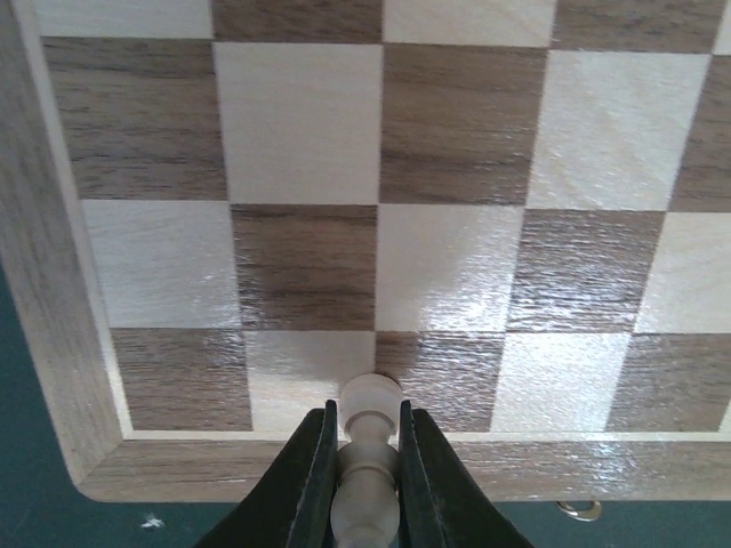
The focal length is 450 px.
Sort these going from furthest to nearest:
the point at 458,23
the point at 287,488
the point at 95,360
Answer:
the point at 95,360
the point at 458,23
the point at 287,488

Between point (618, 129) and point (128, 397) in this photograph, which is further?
point (128, 397)

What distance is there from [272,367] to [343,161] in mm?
51

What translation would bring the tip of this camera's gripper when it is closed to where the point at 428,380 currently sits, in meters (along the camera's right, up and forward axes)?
(0.014, 0.008, 0.014)

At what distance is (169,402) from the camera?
0.11 metres

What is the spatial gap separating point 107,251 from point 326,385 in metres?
0.06

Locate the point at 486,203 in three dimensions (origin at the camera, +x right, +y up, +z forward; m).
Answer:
(0.025, 0.015, 0.093)

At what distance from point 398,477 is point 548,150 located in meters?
0.07

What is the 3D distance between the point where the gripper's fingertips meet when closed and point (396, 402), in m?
0.01

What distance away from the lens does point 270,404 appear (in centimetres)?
11.2

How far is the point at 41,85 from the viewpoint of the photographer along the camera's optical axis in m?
0.08

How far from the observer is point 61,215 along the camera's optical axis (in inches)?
3.62

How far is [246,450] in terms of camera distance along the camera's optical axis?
0.12 m

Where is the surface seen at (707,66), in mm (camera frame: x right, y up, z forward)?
(64, 39, 83)

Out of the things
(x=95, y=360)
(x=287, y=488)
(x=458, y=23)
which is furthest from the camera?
(x=95, y=360)

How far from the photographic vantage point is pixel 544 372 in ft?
0.36

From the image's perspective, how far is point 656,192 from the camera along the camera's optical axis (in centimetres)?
9.2

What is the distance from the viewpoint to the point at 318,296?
0.10m

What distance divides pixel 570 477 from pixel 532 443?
1.8cm

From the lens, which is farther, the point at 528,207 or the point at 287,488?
the point at 528,207

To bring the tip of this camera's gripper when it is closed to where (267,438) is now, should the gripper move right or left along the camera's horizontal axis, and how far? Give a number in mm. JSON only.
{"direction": "left", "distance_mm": 26}

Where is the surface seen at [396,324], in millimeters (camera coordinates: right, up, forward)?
(7, -11, 104)

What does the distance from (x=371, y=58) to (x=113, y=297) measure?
75 mm

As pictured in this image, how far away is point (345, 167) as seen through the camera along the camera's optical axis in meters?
0.09

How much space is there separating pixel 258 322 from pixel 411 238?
0.04 metres

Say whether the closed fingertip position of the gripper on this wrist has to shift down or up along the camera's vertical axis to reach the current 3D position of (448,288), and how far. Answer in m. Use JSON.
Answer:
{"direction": "up", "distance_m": 0.031}
